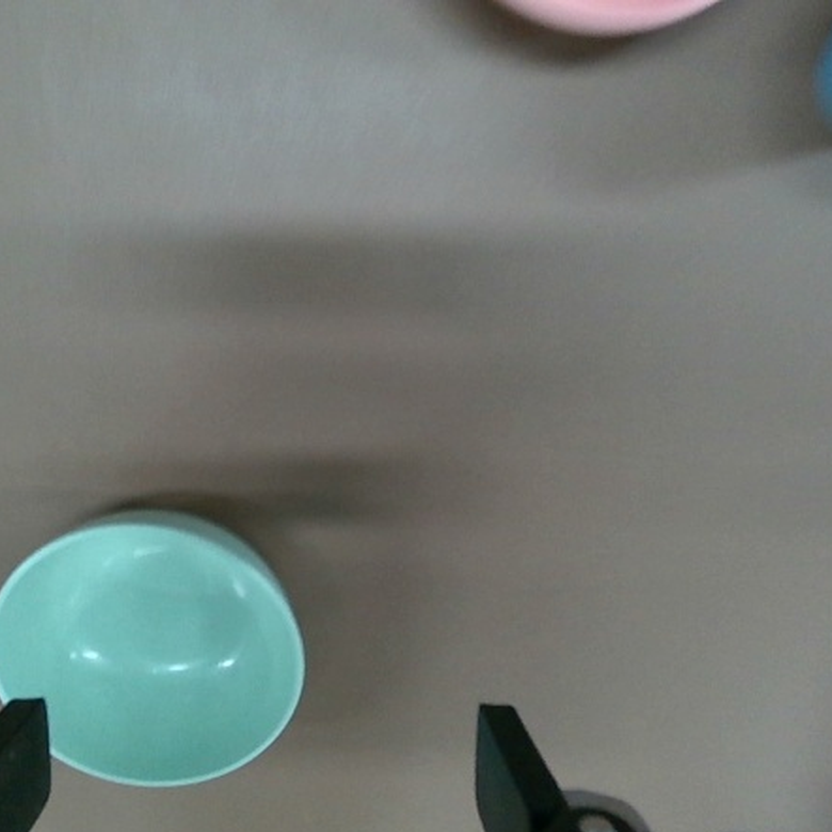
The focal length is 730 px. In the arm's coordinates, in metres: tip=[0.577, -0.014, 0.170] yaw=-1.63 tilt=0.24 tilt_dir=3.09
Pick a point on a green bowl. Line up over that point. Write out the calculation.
Green bowl: at (258, 746)
Going straight down, the gripper lands at: (287, 450)
Error right in the picture ≈ -0.015 m
Error up in the picture ≈ -0.117 m
Picture right, in the arm's axes = (cos(yaw), sin(yaw)) = (cos(-1.63), sin(-1.63)) = (-0.059, -0.998)
Picture up, in the arm's axes = (-sin(yaw), cos(yaw)) = (0.998, -0.059)
Move = error right × picture right + error up × picture up = -0.015 × (-0.059, -0.998) + (-0.117) × (0.998, -0.059) = (-0.116, 0.022) m
Goal = tip + move = (0.577, -0.014) + (-0.116, 0.022) = (0.461, 0.008) m
Distance to move = √((-0.116)² + 0.022²) = 0.118 m
Already lined up (within 0.02 m)? 0.118 ≥ 0.02, so no
